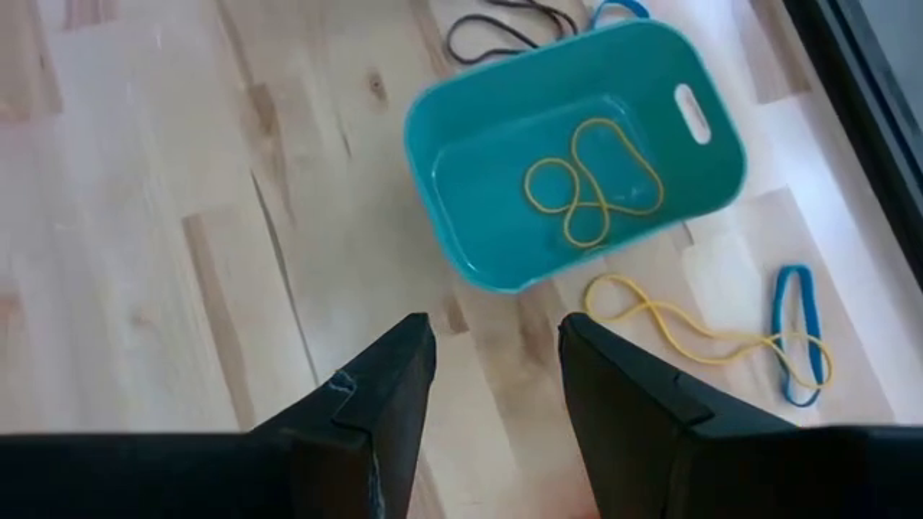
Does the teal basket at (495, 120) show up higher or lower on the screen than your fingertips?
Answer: higher
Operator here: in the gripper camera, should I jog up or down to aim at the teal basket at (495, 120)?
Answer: up
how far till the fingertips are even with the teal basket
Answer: about 18.0 cm
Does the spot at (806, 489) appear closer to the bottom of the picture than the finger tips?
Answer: yes
